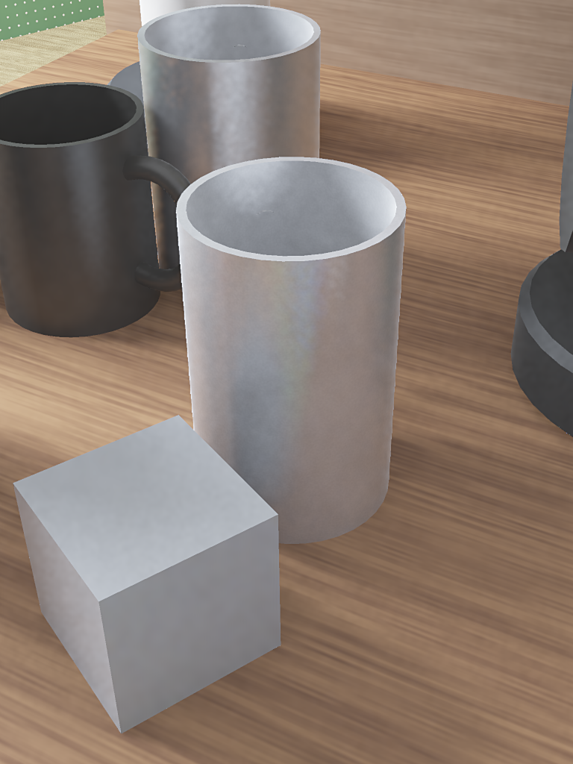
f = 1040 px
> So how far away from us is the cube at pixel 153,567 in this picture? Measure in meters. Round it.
Approximately 0.28 m.
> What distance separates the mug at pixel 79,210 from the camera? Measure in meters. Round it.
About 0.43 m from the camera.
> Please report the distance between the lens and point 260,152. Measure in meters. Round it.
Looks like 0.45 m.
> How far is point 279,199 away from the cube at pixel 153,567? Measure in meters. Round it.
Roughly 0.14 m in a straight line.
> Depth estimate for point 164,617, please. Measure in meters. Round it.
Somewhere near 0.29 m.
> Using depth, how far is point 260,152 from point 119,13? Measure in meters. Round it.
Somewhere around 0.43 m.
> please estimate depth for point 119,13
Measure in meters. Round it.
About 0.81 m.
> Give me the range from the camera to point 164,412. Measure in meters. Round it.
About 0.42 m from the camera.
